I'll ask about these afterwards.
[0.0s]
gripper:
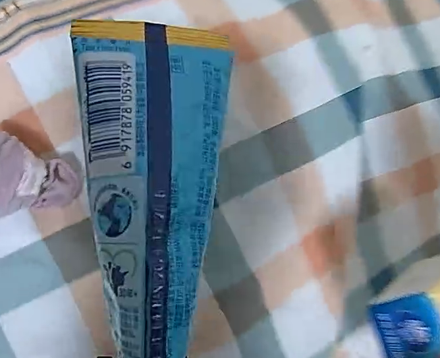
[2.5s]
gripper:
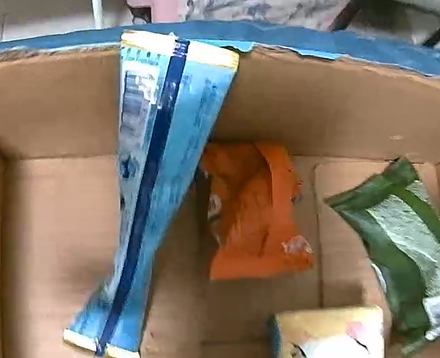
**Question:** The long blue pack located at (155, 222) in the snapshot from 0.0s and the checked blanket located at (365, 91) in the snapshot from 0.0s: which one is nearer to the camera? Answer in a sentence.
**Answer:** Between the checked blanket located at (365, 91) in the snapshot from 0.0s and the long blue pack located at (155, 222) in the snapshot from 0.0s, the nearer to the camera turns out to be the long blue pack.

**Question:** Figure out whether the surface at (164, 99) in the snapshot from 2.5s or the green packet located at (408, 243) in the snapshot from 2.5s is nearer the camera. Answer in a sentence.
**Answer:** In the comparison between the green packet located at (408, 243) in the snapshot from 2.5s and the surface at (164, 99) in the snapshot from 2.5s, the closer to the camera is the surface at (164, 99) in the snapshot from 2.5s.

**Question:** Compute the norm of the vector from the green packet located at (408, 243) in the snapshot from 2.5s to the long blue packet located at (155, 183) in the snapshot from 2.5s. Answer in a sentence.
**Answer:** distance from the green packet located at (408, 243) in the snapshot from 2.5s to the long blue packet located at (155, 183) in the snapshot from 2.5s is roughly 15.9 centimetres

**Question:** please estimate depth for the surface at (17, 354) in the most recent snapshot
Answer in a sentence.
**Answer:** Measured from the camera, the surface at (17, 354) in the most recent snapshot is 19.7 centimetres away.

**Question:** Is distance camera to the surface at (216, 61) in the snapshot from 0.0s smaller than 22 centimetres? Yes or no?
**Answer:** yes

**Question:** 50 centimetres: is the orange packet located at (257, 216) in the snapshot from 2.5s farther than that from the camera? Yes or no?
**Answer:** no

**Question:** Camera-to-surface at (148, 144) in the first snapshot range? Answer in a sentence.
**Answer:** The surface at (148, 144) in the first snapshot sits 8.7 centimetres from the camera.

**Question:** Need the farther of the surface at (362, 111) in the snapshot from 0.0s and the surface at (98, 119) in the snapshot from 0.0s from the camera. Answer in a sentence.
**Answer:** Out of the surface at (362, 111) in the snapshot from 0.0s and the surface at (98, 119) in the snapshot from 0.0s, the one further from the camera is the surface at (362, 111) in the snapshot from 0.0s.

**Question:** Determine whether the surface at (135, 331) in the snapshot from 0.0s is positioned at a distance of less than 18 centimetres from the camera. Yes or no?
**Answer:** yes

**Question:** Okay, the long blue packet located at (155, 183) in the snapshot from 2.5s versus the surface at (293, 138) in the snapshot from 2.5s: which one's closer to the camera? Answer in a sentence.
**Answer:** For the long blue packet located at (155, 183) in the snapshot from 2.5s versus the surface at (293, 138) in the snapshot from 2.5s, closer to the camera is the long blue packet located at (155, 183) in the snapshot from 2.5s.

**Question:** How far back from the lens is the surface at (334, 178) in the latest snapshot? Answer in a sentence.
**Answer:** The camera sees the surface at (334, 178) in the latest snapshot at a depth of 27.2 centimetres.

